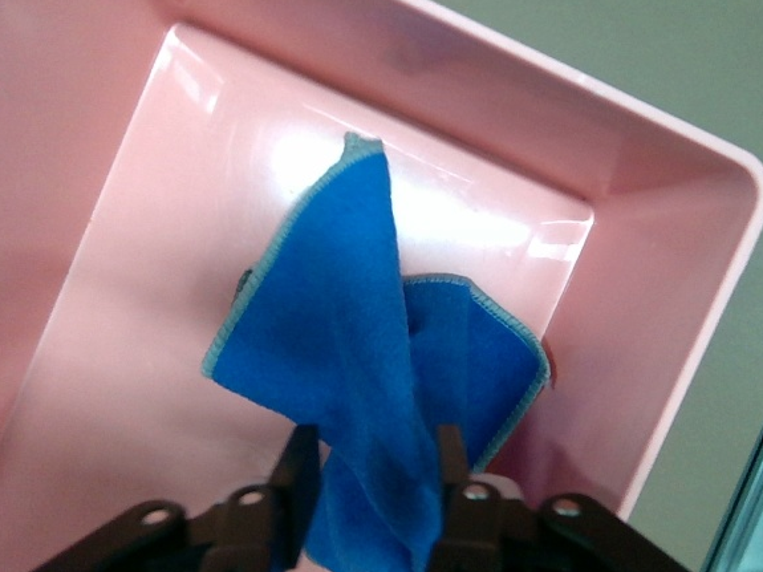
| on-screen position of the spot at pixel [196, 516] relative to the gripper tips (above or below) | below |
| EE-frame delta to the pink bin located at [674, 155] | 10 cm to the right, 9 cm up, 1 cm forward |
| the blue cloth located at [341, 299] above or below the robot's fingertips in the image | above |
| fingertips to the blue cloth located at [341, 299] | 1 cm to the left, 4 cm up, 3 cm forward |
